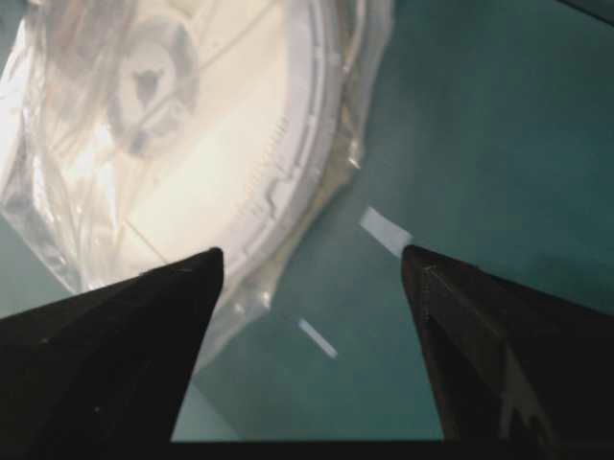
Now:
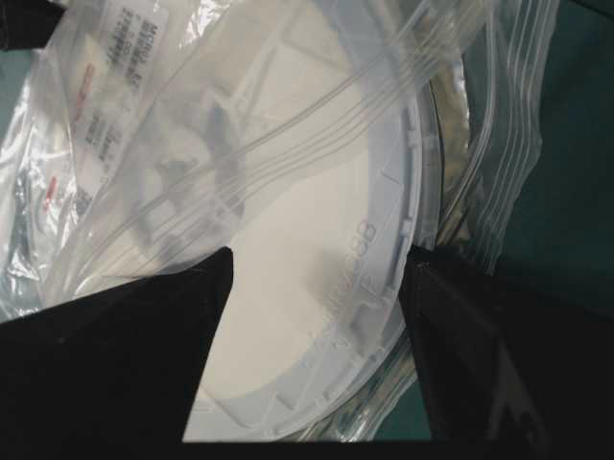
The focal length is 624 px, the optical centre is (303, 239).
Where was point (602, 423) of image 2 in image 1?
on the gripper
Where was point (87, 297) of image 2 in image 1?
on the gripper
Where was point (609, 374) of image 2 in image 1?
on the gripper
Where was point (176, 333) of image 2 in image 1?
on the gripper
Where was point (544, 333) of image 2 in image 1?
on the gripper
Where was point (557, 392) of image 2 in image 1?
on the gripper
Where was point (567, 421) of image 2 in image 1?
on the gripper
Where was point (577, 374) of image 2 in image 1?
on the gripper
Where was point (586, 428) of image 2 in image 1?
on the gripper
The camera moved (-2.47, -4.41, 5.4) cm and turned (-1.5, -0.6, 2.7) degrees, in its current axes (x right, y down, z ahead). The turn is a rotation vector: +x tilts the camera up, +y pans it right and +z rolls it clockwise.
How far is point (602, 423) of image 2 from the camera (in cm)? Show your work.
Match in image 1: it moves with the camera, so can't triangulate
Estimated depth ≈ 7.5 cm
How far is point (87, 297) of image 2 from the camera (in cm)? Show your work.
Match in image 1: it moves with the camera, so can't triangulate
Estimated depth ≈ 11.5 cm
